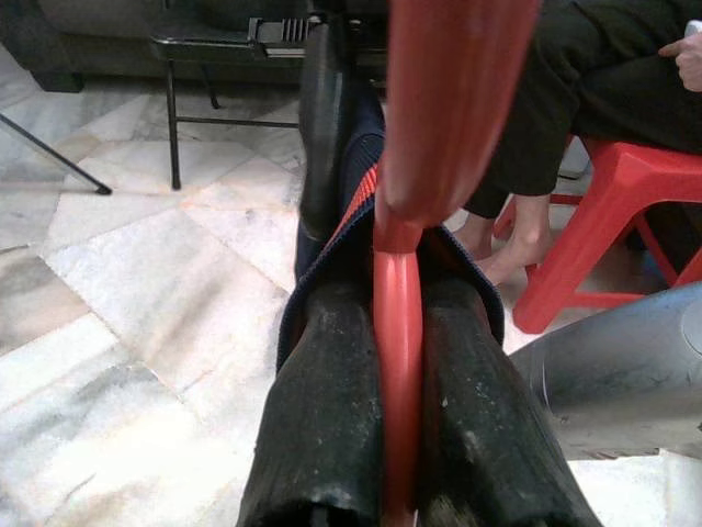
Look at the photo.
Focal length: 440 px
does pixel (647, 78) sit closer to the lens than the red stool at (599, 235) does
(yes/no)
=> Yes.
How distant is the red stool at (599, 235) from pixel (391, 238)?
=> 811 mm.
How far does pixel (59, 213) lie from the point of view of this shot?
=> 1102 mm.
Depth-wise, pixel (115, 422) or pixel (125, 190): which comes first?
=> Pixel (115, 422).
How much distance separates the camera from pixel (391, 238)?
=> 69 mm.
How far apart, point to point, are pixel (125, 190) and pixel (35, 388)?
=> 558 mm.
